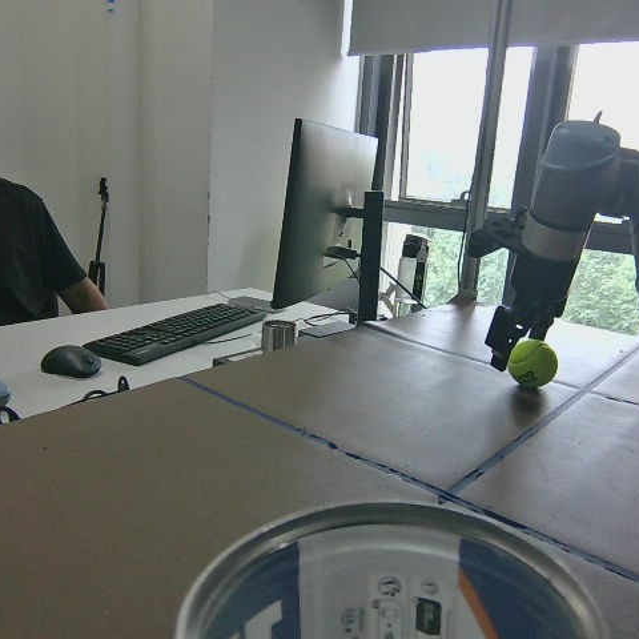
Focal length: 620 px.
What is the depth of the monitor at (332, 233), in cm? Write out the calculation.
Physical span ~ 31.0 cm
Edge pixels: (325, 290), (345, 130)
Span in pixels = sqrt((345 - 325)**2 + (290 - 130)**2) = 161 px
Depth = focal length * physical span / span in pixels = 620 * 31.0 / 161 = 119.4 cm
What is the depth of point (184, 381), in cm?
79.6
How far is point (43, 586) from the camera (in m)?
0.415
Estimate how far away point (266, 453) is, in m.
0.621
